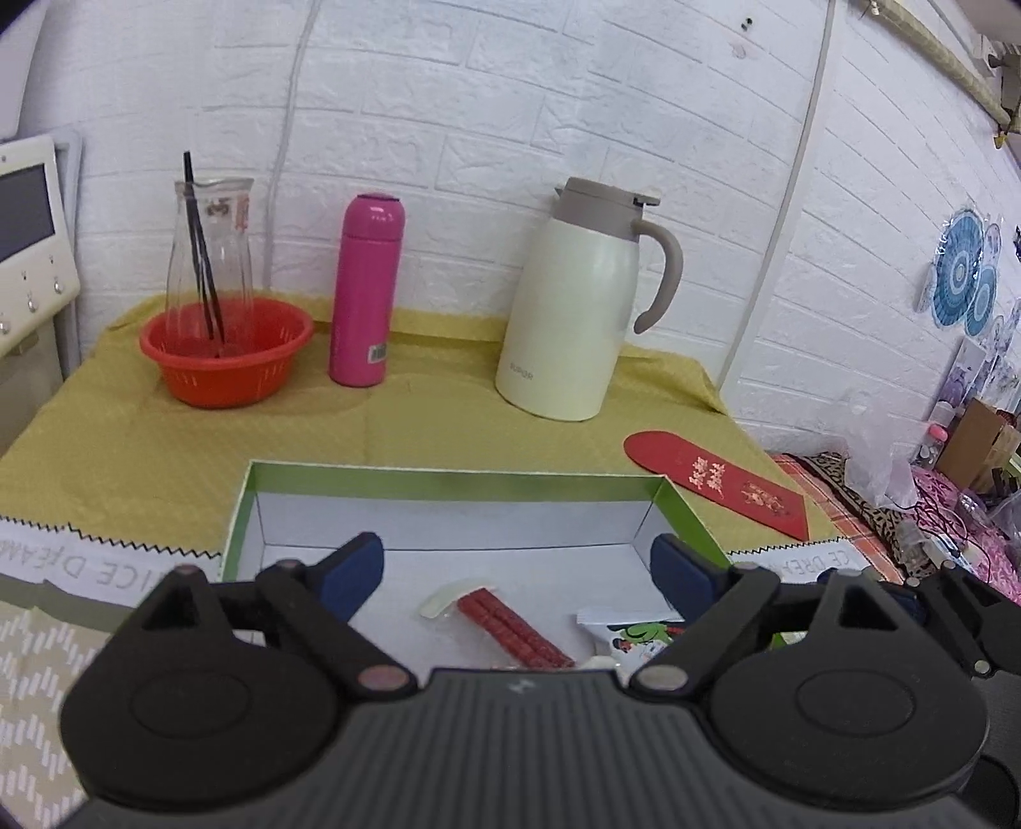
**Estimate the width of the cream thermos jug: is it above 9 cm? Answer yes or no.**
yes

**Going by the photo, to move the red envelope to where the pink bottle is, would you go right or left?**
left

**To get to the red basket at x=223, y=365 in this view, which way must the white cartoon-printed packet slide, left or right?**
left

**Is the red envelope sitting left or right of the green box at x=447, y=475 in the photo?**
right

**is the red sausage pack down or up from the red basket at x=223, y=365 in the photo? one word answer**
down

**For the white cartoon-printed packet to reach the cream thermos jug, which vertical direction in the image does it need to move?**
up

